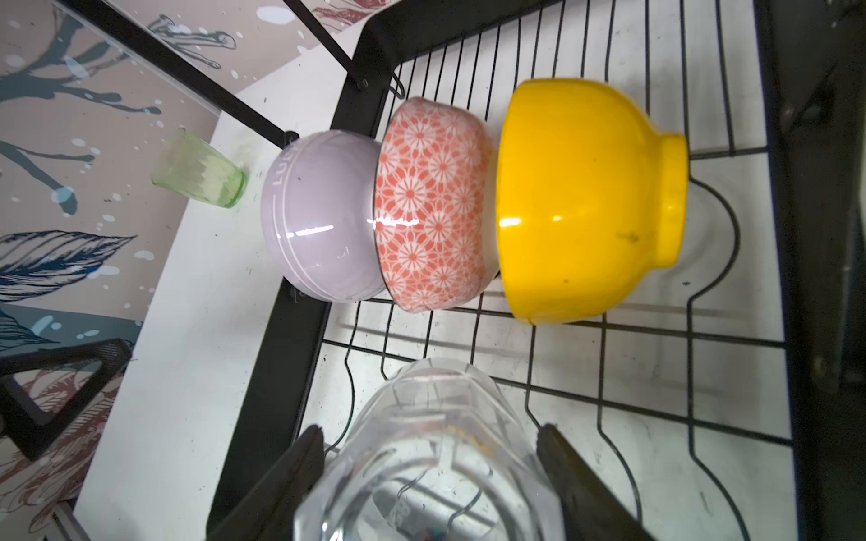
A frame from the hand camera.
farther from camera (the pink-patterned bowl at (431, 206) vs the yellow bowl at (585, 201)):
the pink-patterned bowl
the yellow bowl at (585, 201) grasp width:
7 cm
